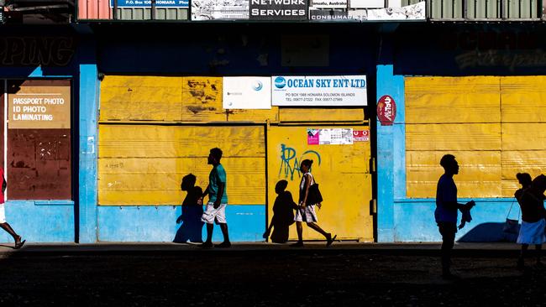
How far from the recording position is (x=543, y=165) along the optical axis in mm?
17719

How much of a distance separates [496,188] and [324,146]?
3.54 metres

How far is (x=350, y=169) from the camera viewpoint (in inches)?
694

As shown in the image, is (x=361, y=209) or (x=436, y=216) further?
(x=361, y=209)

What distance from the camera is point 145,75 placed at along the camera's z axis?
17.6 meters

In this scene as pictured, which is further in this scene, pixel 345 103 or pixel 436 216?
pixel 345 103

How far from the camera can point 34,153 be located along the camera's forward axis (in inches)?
693

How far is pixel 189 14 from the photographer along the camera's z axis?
1658 cm

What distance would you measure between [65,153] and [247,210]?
3785 millimetres

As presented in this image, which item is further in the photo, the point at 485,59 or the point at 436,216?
the point at 485,59

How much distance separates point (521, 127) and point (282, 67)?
489 cm

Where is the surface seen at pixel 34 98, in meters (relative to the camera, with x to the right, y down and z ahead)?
(-4.72, -1.09, 17.59)

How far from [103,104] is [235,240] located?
12.3 feet

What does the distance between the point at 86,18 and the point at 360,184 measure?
243 inches

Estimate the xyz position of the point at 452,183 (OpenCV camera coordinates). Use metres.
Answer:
(2.44, 0.41, 12.10)

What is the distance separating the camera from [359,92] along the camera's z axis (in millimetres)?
17703

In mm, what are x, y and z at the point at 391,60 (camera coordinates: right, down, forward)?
(2337, -1838, 17578)

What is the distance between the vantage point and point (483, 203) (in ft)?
57.6

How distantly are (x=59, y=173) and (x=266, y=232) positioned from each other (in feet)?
14.1

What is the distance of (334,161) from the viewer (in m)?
17.6

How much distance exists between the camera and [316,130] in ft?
57.8
